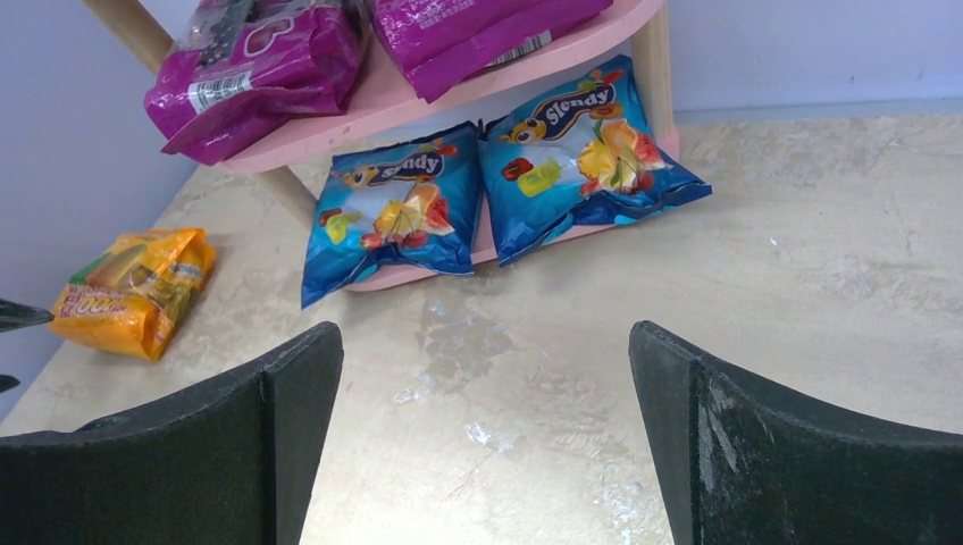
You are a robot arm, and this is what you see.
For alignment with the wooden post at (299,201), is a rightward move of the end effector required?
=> nope
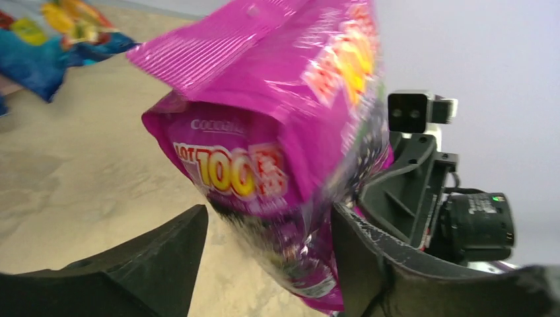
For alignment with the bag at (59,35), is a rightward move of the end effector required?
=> nope
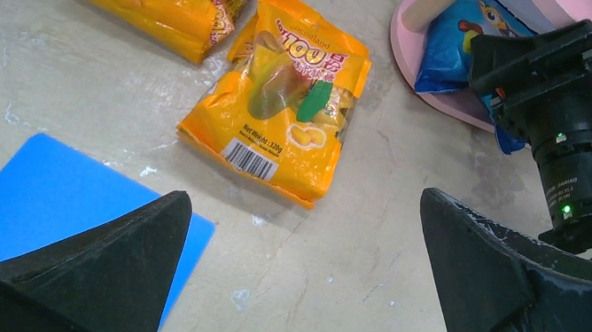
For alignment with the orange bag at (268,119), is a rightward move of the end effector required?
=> nope
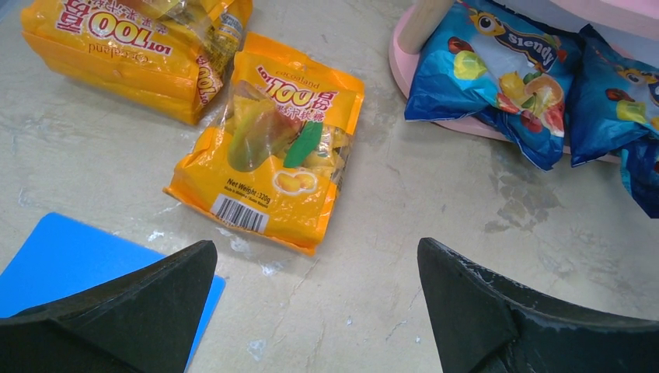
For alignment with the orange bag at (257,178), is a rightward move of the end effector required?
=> nope
